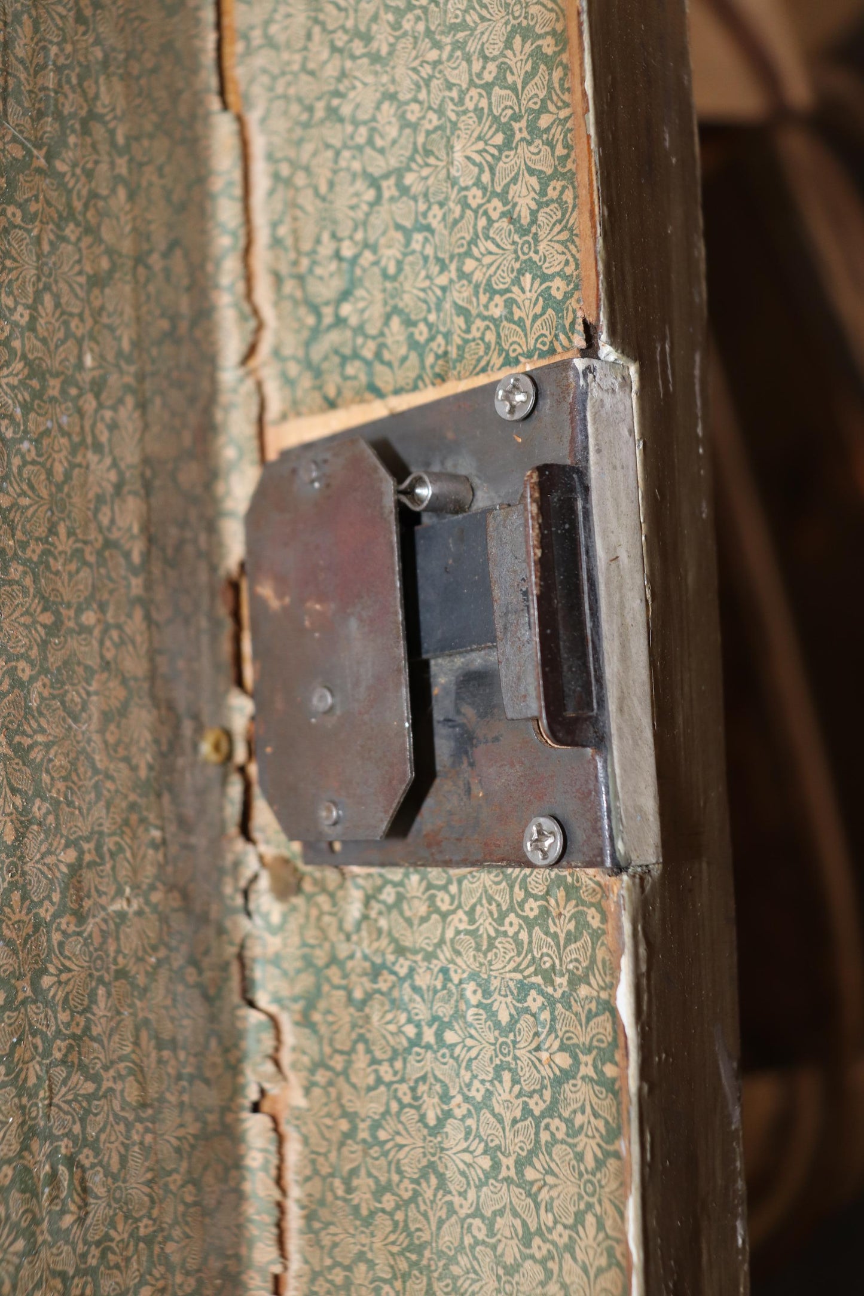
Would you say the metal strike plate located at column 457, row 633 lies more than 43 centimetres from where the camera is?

nope

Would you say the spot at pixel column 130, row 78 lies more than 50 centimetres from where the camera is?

nope

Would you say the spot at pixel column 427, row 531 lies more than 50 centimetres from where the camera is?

nope

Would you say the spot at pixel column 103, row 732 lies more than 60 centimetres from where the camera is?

nope

